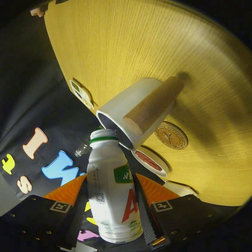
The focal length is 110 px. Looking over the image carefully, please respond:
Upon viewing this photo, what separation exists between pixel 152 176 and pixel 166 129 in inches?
27.48

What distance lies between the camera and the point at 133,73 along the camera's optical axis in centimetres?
16.2

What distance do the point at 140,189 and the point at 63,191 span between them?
0.248 feet

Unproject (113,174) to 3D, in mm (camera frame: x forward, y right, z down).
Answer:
(103, -12, 55)

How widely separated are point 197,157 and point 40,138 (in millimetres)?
1037

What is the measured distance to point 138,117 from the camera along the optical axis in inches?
3.23

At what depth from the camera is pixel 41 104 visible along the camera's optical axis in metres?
0.833

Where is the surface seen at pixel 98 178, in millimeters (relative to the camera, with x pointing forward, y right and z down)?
(102, -27, 60)

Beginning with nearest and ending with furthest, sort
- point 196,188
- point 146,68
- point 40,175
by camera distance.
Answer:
point 146,68
point 196,188
point 40,175

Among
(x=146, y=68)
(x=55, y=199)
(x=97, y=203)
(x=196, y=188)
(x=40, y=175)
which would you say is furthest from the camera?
(x=40, y=175)

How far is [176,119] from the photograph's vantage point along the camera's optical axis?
0.171 meters

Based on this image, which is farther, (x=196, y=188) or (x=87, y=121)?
(x=87, y=121)

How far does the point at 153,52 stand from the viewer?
0.344ft

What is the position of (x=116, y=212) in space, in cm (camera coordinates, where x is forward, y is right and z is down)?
(8.3, -0.6, 9.8)

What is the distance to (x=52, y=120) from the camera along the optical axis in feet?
2.711

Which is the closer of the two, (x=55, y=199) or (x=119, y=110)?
(x=55, y=199)

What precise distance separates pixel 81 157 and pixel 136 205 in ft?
2.491

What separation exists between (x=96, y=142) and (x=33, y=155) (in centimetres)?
99.6

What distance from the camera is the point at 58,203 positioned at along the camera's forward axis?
56 millimetres

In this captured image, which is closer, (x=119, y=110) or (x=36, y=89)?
(x=119, y=110)

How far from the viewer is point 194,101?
0.397ft

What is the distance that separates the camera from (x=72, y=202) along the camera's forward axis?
0.066 m

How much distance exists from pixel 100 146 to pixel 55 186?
905mm
